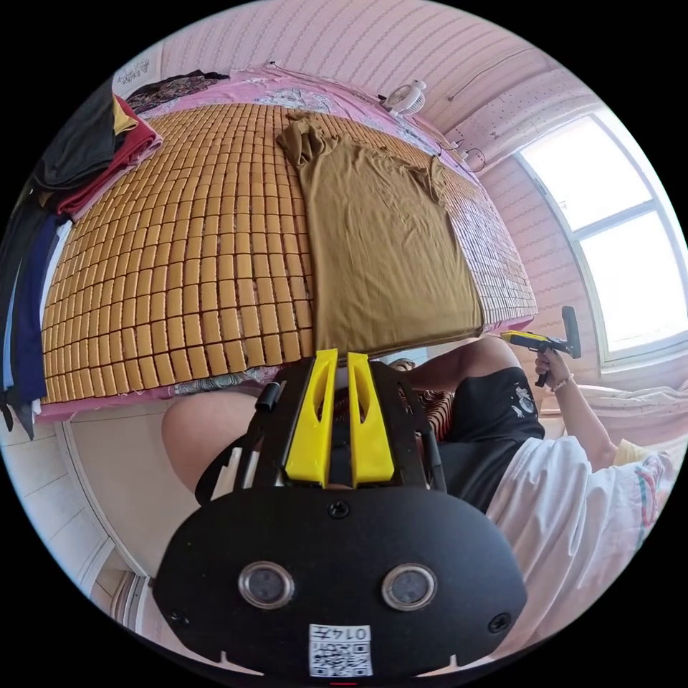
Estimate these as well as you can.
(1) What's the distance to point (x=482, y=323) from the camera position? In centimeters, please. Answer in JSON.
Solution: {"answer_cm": 47.2}
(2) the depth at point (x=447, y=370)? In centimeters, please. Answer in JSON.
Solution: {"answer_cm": 58.5}
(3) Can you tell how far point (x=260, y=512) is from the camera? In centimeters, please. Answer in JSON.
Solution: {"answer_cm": 4.2}
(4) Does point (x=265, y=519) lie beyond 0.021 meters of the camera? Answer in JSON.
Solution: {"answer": true}
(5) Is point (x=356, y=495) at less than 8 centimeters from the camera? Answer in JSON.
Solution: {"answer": true}
